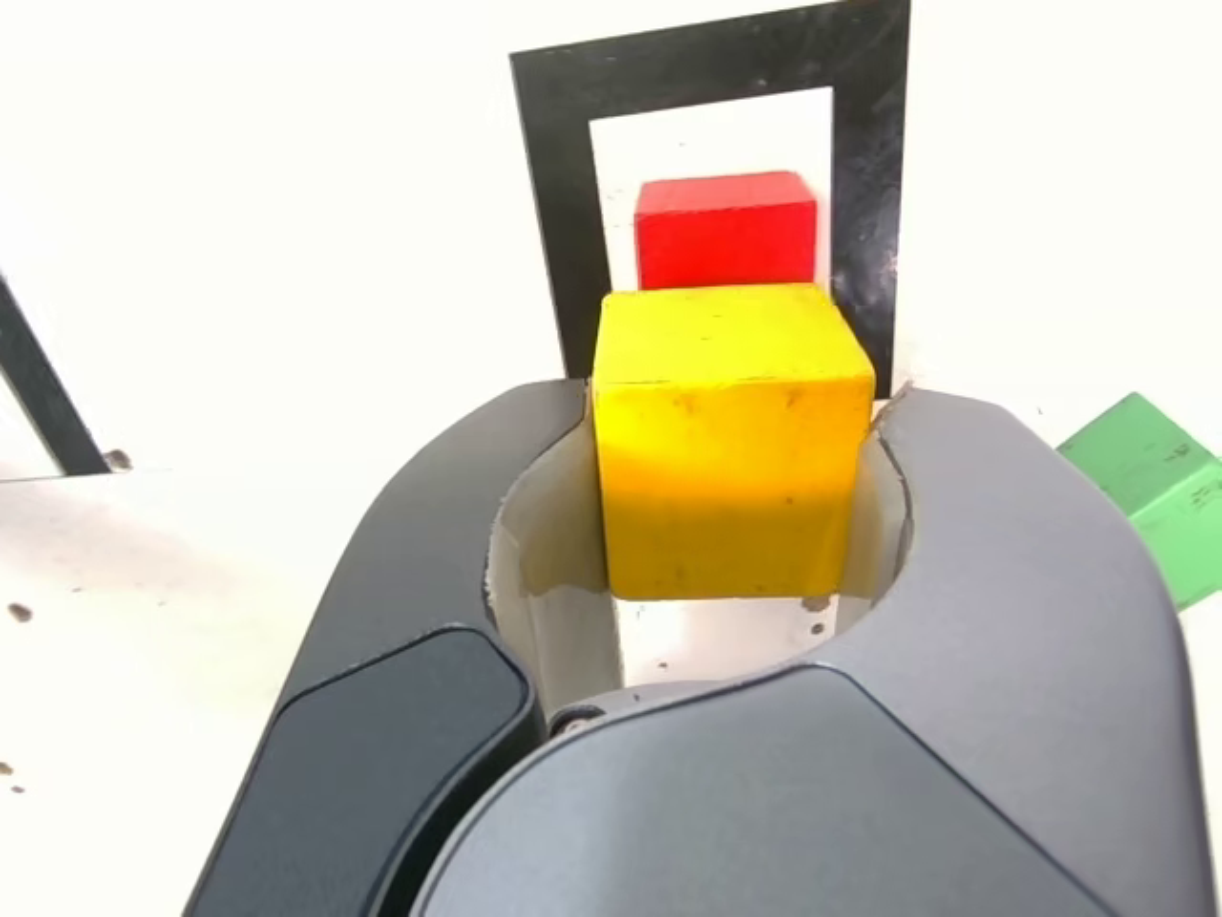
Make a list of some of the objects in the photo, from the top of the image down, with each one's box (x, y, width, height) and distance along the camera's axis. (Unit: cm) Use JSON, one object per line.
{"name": "red cube", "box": [634, 172, 183, 118], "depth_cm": 16.4}
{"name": "green cube", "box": [1060, 394, 162, 215], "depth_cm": 19.0}

